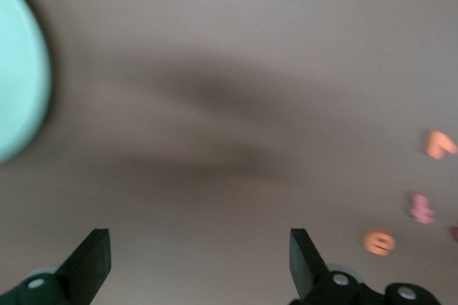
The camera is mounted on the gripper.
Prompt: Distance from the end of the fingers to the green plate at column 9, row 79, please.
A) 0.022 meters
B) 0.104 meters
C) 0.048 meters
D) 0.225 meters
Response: D) 0.225 meters

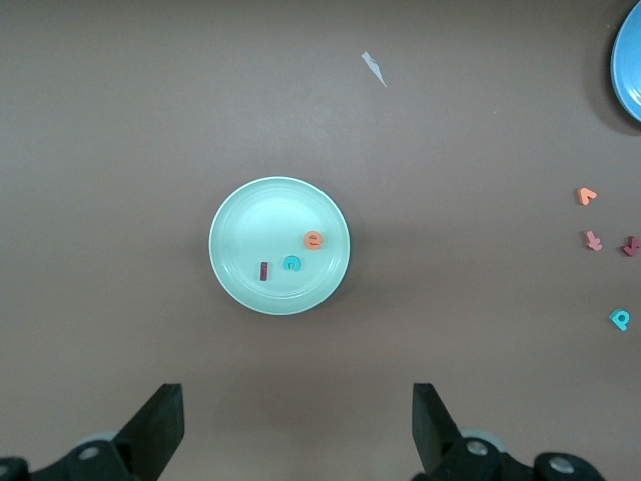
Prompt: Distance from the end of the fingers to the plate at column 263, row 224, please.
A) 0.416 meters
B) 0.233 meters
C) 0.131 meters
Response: A) 0.416 meters

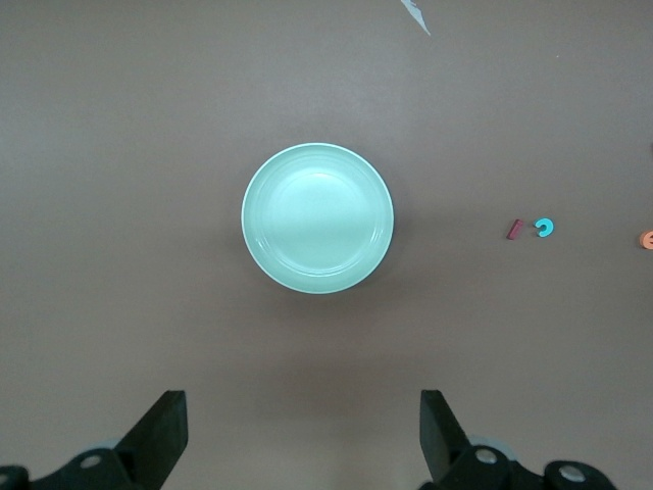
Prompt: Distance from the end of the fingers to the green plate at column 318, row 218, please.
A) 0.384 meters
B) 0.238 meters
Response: A) 0.384 meters

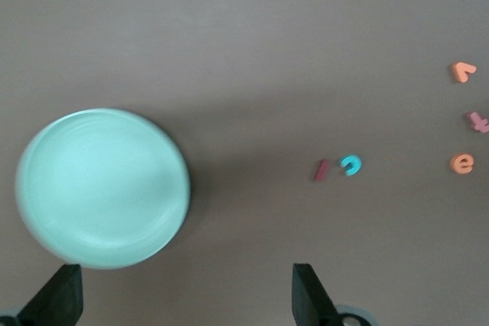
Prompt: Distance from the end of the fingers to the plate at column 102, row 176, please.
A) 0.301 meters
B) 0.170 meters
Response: A) 0.301 meters

